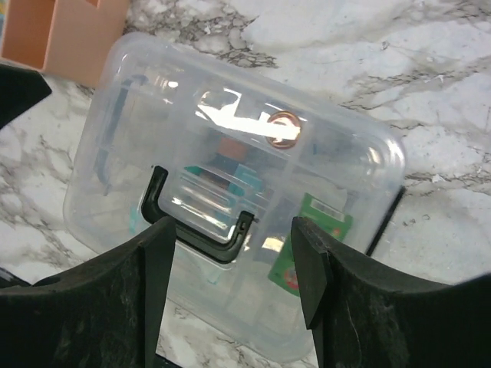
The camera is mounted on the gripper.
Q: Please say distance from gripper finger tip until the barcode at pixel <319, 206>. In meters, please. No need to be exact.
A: 0.06 meters
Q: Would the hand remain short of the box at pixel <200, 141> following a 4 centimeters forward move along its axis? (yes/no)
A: yes
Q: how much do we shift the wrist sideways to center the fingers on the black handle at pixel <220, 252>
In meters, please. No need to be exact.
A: left by 0.01 meters
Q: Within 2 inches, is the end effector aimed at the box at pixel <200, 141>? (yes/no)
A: yes
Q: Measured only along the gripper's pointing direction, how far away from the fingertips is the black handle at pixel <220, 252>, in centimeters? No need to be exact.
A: 1 centimeter
